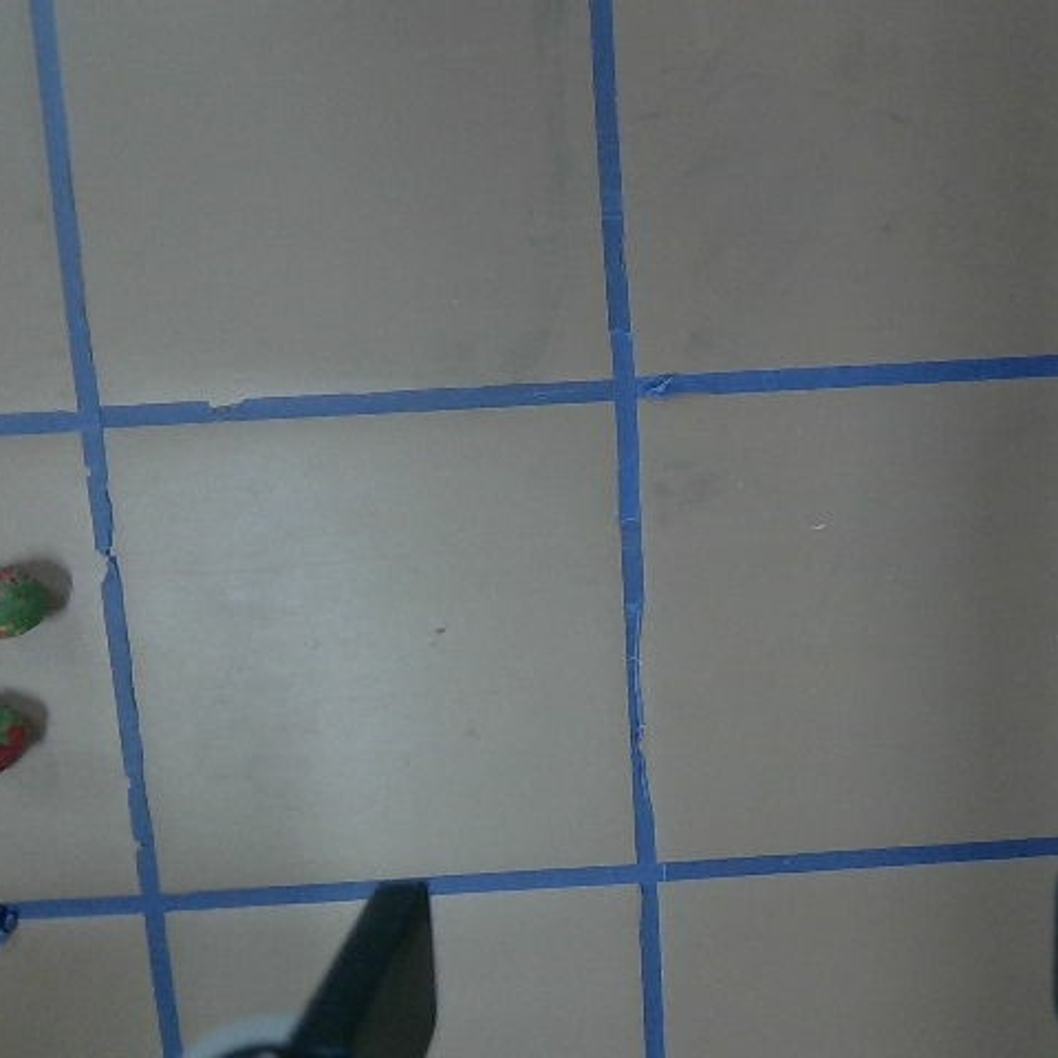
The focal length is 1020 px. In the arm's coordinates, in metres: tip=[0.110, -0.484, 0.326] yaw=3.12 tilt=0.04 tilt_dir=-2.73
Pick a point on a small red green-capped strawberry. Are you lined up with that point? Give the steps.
Small red green-capped strawberry: at (3, 605)
Where the gripper would land: (666, 595)
Error right in the picture ≈ -0.293 m
Error up in the picture ≈ 0.009 m
Picture right, in the arm's axes = (cos(yaw), sin(yaw)) = (cos(3.12), sin(3.12)) = (-1.000, 0.022)
Picture up, in the arm's axes = (-sin(yaw), cos(yaw)) = (-0.022, -1.000)
Move = error right × picture right + error up × picture up = -0.293 × (-1.000, 0.022) + 0.009 × (-0.022, -1.000) = (0.293, -0.015) m
Goal = tip + move = (0.110, -0.484) + (0.293, -0.015) = (0.403, -0.499) m
Length of the move = √(0.293² + (-0.015)²) = 0.293 m
Lined up (within 0.02 m)? 0.293 ≥ 0.02, so no
